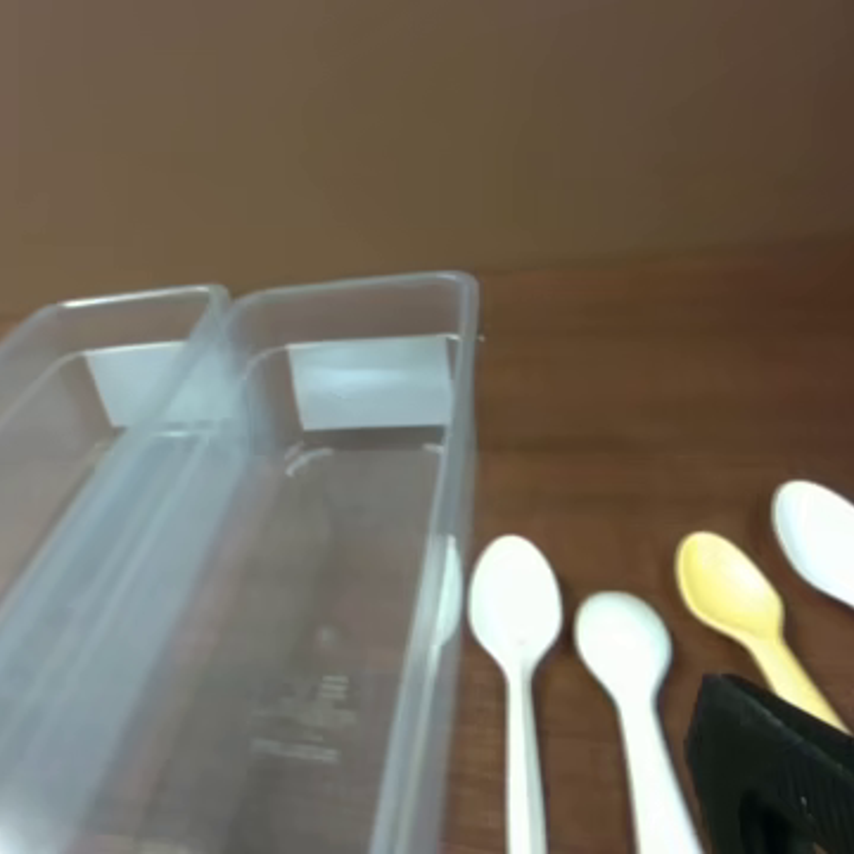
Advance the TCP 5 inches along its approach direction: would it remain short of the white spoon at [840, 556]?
yes
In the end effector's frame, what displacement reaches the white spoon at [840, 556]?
right by 206 millimetres; down by 102 millimetres; forward by 182 millimetres
